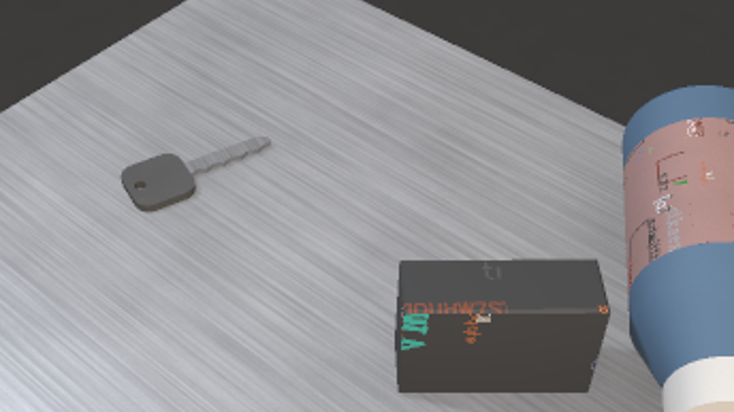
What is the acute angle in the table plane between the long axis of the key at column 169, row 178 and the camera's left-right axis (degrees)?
31
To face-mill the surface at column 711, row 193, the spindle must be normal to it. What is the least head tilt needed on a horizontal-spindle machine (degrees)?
78
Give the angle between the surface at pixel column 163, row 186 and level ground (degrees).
1
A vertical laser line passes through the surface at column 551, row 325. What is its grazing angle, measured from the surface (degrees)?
0
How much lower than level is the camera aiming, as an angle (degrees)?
45
